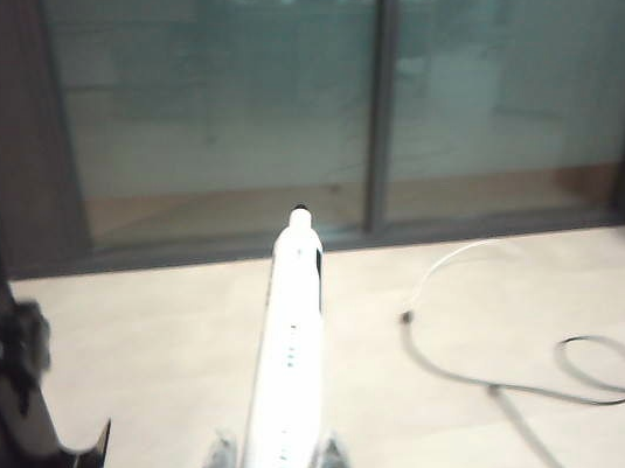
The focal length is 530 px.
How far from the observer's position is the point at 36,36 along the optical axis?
1.504 metres

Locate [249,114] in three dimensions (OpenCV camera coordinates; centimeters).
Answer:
(-20.1, -38.0, 171.2)

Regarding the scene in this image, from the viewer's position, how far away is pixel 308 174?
6.077ft

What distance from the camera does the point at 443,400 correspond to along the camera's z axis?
4.469 feet

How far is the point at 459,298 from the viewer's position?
1811mm

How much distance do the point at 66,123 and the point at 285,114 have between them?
659 millimetres

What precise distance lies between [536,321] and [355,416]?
74.2 cm

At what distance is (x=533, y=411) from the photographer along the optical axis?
1.328 metres

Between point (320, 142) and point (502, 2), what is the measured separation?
2.457ft

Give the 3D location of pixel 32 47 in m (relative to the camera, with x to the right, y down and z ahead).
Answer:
(-0.777, -0.518, 1.512)

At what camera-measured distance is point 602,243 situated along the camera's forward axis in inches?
86.05

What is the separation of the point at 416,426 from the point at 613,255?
1311 millimetres

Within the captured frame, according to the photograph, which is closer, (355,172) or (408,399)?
(408,399)

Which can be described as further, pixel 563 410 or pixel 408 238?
pixel 408 238

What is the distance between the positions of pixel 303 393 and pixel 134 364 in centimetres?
142.1

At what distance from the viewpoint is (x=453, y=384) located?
1.417 m

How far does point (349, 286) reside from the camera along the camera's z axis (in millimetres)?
1817

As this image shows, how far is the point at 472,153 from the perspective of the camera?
199.4 cm

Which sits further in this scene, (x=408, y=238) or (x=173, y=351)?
(x=408, y=238)

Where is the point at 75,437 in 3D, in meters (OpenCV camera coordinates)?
(-0.528, 0.453, 1.193)

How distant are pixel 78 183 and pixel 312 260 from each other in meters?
1.730
